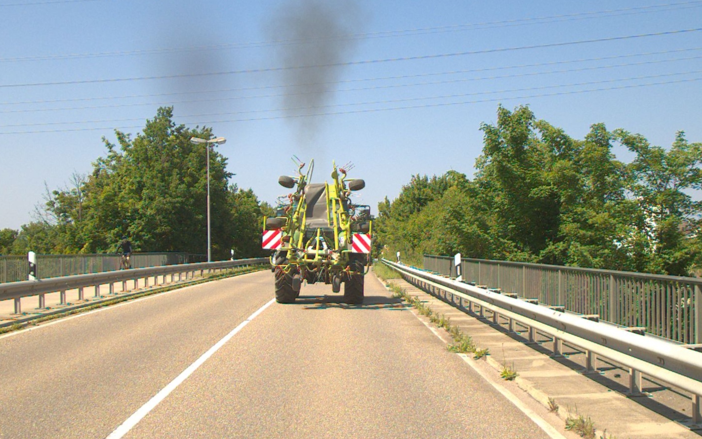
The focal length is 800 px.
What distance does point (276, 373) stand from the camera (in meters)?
9.63

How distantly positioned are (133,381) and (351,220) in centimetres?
1028

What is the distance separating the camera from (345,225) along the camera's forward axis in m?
18.7

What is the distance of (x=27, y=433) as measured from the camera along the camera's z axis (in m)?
6.58

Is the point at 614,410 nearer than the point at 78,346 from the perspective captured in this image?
Yes

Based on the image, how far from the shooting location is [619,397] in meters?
7.68

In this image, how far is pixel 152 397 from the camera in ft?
26.2

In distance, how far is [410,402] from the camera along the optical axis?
7.86 m

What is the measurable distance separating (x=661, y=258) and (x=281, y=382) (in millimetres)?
16263

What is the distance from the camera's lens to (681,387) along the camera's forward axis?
5.93m

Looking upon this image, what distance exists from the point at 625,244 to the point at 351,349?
534 inches

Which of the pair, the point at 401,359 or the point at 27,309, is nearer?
the point at 401,359

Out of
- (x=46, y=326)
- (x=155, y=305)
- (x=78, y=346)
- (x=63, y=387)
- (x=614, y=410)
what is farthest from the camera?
(x=155, y=305)

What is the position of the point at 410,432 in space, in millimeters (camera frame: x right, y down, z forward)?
(498, 1695, 6620)

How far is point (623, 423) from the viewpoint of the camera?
6.63 m

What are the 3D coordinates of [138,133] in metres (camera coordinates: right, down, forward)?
(-13.78, -5.29, 51.68)

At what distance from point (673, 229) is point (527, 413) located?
16570 millimetres

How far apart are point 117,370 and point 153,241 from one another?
3864 cm

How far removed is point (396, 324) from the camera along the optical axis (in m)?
15.3

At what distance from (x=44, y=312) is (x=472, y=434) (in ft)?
43.2

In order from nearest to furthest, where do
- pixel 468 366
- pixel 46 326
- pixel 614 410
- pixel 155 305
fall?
pixel 614 410 < pixel 468 366 < pixel 46 326 < pixel 155 305

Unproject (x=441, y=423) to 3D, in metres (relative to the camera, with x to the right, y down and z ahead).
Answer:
(0.80, 1.73, 7.06)

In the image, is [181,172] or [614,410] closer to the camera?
[614,410]
